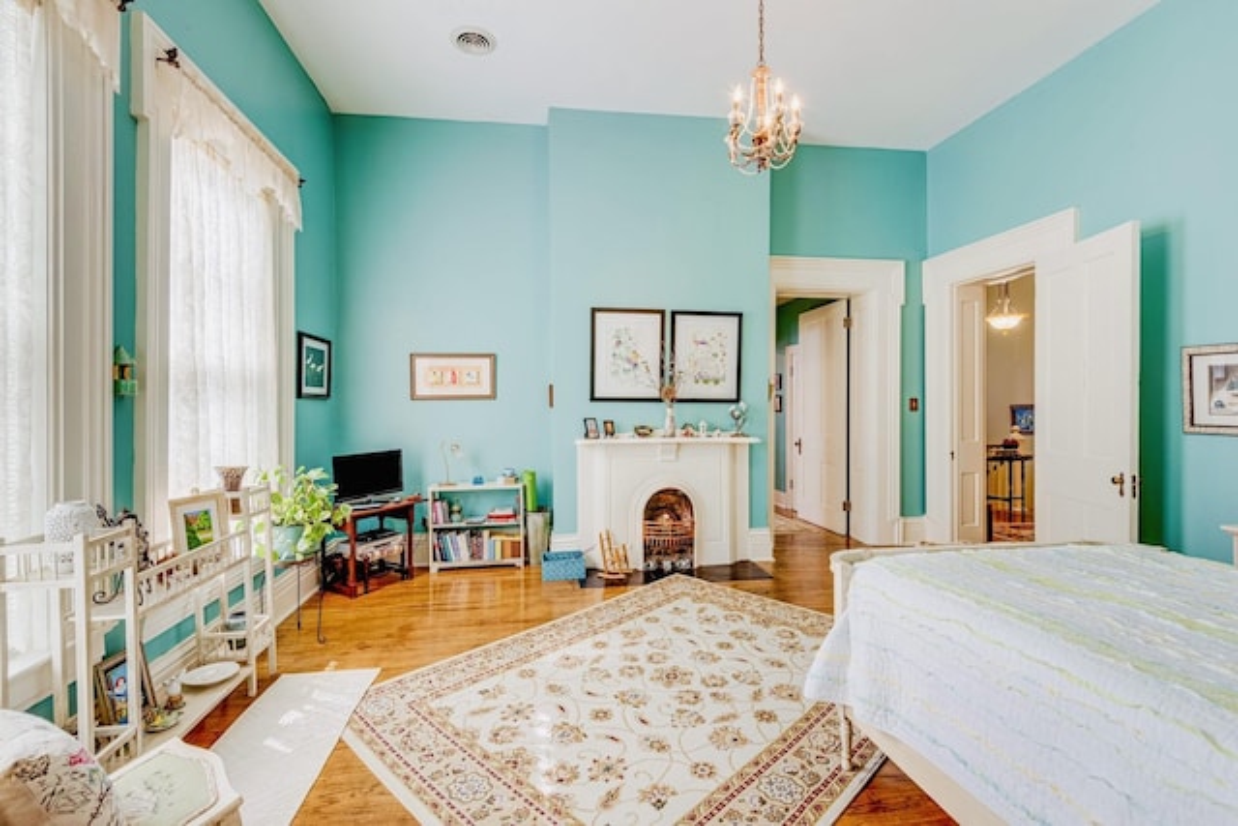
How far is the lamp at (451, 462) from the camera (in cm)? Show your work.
Opposite edges: (451, 439), (453, 484)
Physical span ≈ 36.4 cm
Span in the image = √((453 - 451)² + (484 - 439)²) = 45 px
Focal length ≈ 540 px
Depth = focal length × physical span / span in the image = 540 × 36.4 / 45 = 436.8 cm
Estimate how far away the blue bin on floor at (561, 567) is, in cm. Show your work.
Opposite edges: (541, 566), (586, 566)
Physical span ≈ 32.8 cm
Span in the image = 586 - 541 = 45 px
Depth = focal length × physical span / span in the image = 540 × 32.8 / 45 = 393.6 cm
